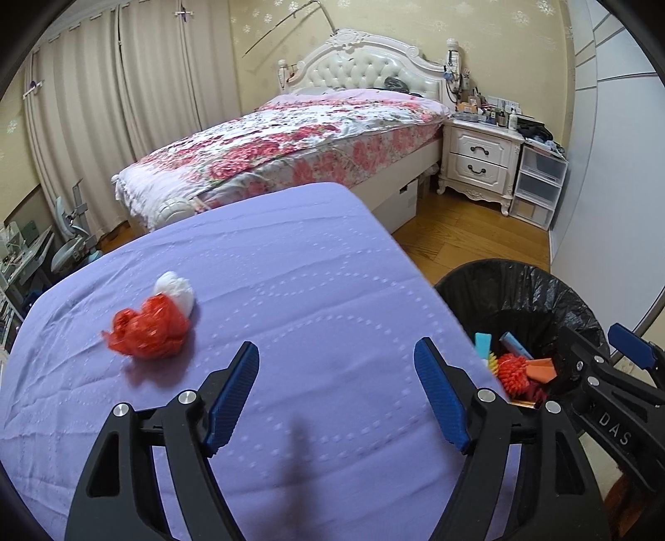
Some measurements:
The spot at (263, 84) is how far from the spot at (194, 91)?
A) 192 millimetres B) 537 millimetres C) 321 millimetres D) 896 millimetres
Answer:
D
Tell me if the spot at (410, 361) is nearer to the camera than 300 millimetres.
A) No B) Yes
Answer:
B
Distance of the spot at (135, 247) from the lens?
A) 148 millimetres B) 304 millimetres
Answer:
B
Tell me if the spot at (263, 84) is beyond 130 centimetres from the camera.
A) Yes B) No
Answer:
A
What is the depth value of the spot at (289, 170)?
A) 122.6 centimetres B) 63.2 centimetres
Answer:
B
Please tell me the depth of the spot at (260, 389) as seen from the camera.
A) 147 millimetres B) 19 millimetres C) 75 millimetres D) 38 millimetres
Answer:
A
